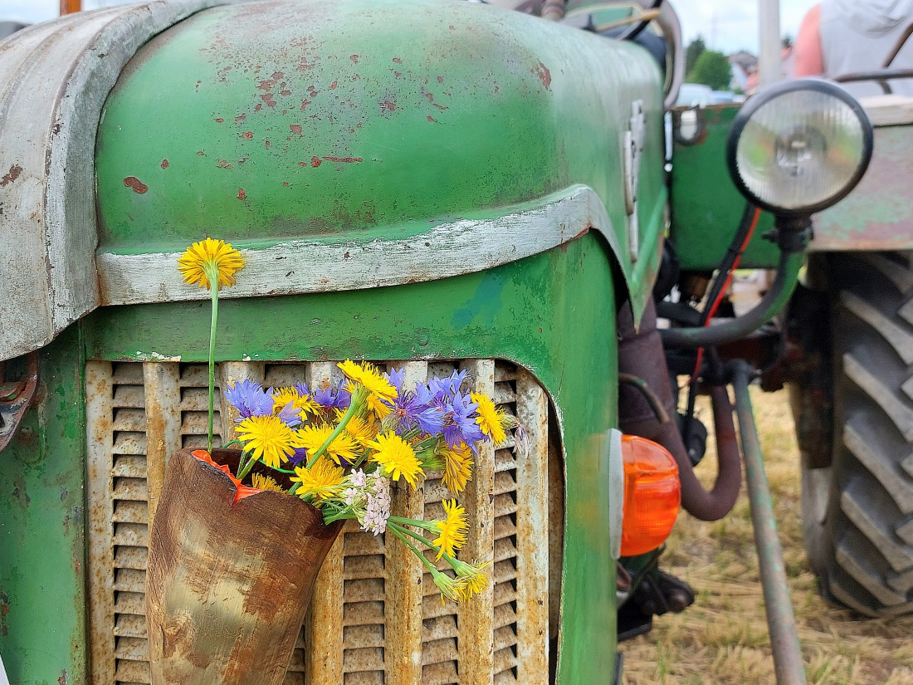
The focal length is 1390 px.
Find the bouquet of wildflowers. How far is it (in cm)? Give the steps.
Position in the image: (358, 437)
Edges: (178, 267), (485, 574)
Size in pixels = sqrt((485 - 178)^2 + (574 - 267)^2) = 434 px
Real size: about 33.2 cm
Distance from the camera = focal length * real size / size in pixels = 1390 * 33.2 / 434 = 106.3 cm
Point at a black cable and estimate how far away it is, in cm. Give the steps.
Position in the image: (715, 295)
Edges: (685, 443), (746, 202)
Size in pixels = sqrt((746 - 685)^2 + (443 - 202)^2) = 249 px
Real size: about 32.6 cm
Distance from the camera = focal length * real size / size in pixels = 1390 * 32.6 / 249 = 182.0 cm
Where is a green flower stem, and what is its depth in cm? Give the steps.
Position in the image: (212, 356)
Edges: (210, 453), (216, 271)
Size in pixels = sqrt((216 - 210)^2 + (453 - 271)^2) = 182 px
Real size: about 14.0 cm
Distance from the camera = focal length * real size / size in pixels = 1390 * 14.0 / 182 = 106.9 cm
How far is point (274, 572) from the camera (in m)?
1.053
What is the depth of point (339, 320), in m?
1.124
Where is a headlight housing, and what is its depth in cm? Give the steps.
Position in the image: (799, 146)
Edges: (733, 181), (865, 111)
Size in pixels = sqrt((865 - 733)^2 + (181 - 111)^2) = 149 px
Real size: about 16.5 cm
Distance from the camera = focal length * real size / size in pixels = 1390 * 16.5 / 149 = 153.9 cm
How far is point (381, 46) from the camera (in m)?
1.137
